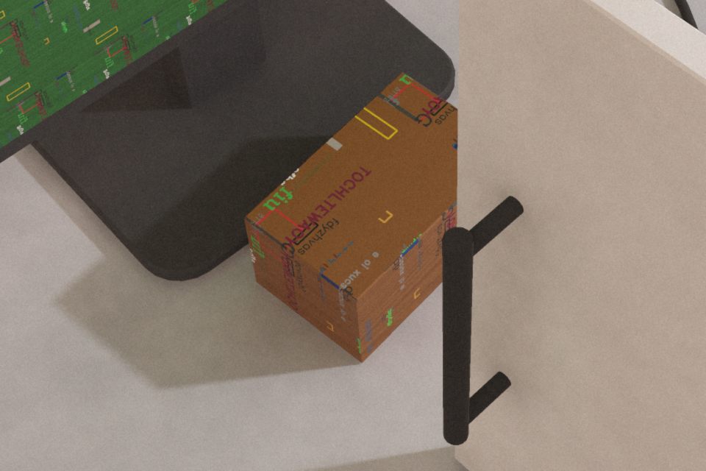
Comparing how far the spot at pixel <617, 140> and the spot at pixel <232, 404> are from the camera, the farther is the spot at pixel <232, 404>.
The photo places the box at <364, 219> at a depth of 80cm.
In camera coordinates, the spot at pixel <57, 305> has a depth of 86cm.
